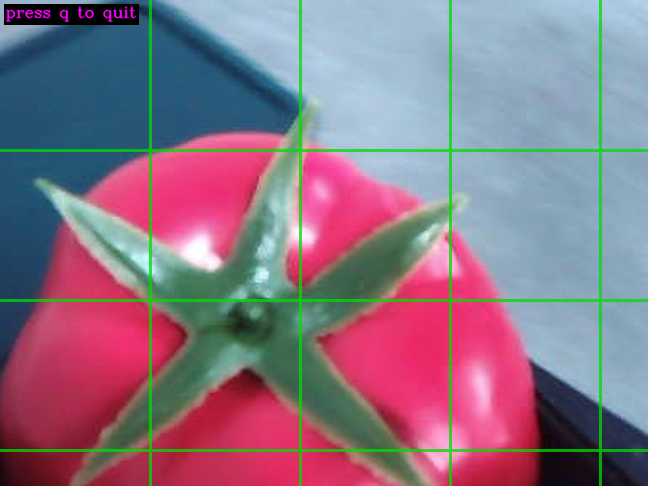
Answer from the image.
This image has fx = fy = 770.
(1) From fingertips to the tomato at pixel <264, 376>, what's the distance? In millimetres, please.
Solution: 28mm
